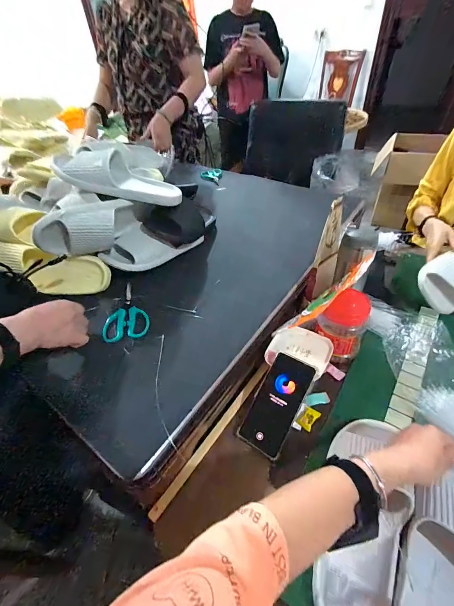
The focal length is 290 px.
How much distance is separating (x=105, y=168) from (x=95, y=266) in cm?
20.7

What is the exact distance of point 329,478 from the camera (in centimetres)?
31.5

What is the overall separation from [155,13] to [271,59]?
743 mm

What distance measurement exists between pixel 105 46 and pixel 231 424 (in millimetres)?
1529

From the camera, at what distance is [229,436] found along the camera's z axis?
49.9cm

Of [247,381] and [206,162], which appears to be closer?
[247,381]

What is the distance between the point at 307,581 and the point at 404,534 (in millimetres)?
138

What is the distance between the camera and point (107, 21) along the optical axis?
1.15 metres

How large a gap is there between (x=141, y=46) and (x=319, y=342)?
4.192ft

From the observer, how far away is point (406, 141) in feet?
6.33

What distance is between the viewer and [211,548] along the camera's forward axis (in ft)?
0.75

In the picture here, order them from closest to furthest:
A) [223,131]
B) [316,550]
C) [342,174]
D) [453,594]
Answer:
[316,550]
[453,594]
[342,174]
[223,131]

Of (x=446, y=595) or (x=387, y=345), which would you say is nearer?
(x=446, y=595)

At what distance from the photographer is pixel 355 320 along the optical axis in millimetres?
541

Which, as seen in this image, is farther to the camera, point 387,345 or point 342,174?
point 342,174

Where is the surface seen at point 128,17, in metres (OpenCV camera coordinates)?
(-0.371, -1.078, 1.090)

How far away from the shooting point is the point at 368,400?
52.1cm

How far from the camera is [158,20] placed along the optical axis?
1047 millimetres

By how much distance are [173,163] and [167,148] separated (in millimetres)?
77

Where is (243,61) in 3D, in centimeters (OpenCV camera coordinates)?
(8.6, -124.7, 149.1)

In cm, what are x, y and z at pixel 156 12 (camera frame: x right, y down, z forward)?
(-25.3, -104.7, 104.0)

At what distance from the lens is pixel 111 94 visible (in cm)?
137.8

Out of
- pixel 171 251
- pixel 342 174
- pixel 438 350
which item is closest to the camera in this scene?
pixel 438 350
